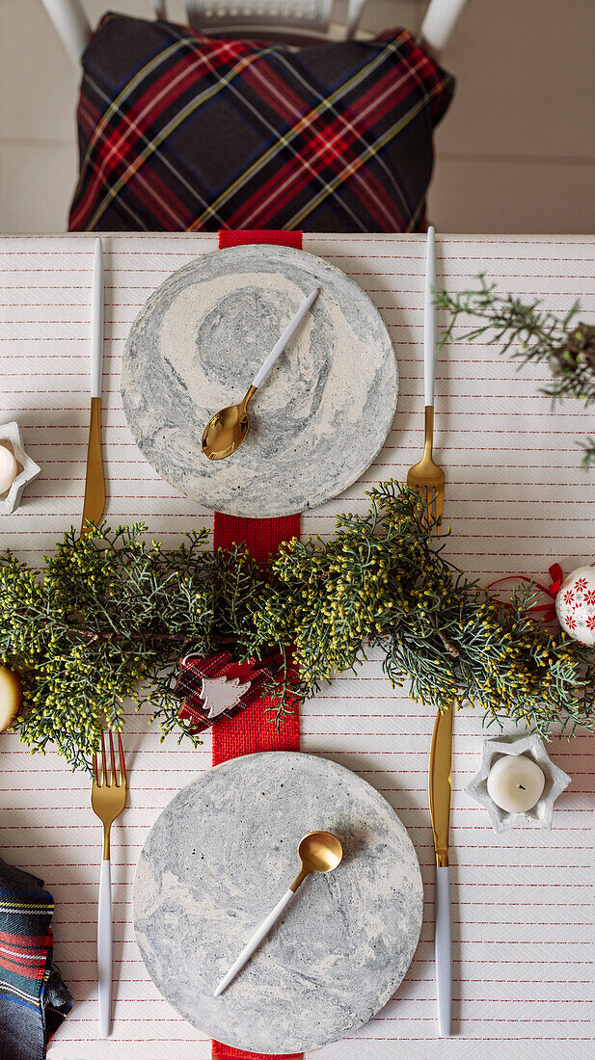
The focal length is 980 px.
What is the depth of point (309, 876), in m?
0.69
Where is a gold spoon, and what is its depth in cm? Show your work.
Pixel: (236, 415)
Edge pixels: (209, 458), (317, 288)
Size in the image = √((317 − 209)² + (458 − 288)²) = 201 px
Actual size ≈ 14.7 cm
Depth = focal length × actual size ÷ size in the image = 980 × 14.7 ÷ 201 = 71.7 cm
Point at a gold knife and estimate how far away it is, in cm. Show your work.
Pixel: (443, 857)
Edge pixels: (439, 710), (443, 1035)
Size in the image = √((443 − 439)² + (1035 − 710)²) = 325 px
Actual size ≈ 23.7 cm
Depth = focal length × actual size ÷ size in the image = 980 × 23.7 ÷ 325 = 71.5 cm
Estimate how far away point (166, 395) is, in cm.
72.6
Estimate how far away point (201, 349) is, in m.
0.72
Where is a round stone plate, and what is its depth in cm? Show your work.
Pixel: (289, 404)
Edge pixels: (135, 324), (385, 436)
Size in the image = √((385 − 135)² + (436 − 324)²) = 274 px
Actual size ≈ 20.4 cm
Depth = focal length × actual size ÷ size in the image = 980 × 20.4 ÷ 274 = 73.0 cm
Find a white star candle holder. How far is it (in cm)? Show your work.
Pixel: (544, 764)
Edge pixels: (500, 737), (540, 827)
Size in the image = √((540 − 500)² + (827 − 737)²) = 98 px
Actual size ≈ 7.1 cm
Depth = focal length × actual size ÷ size in the image = 980 × 7.1 ÷ 98 = 71.0 cm
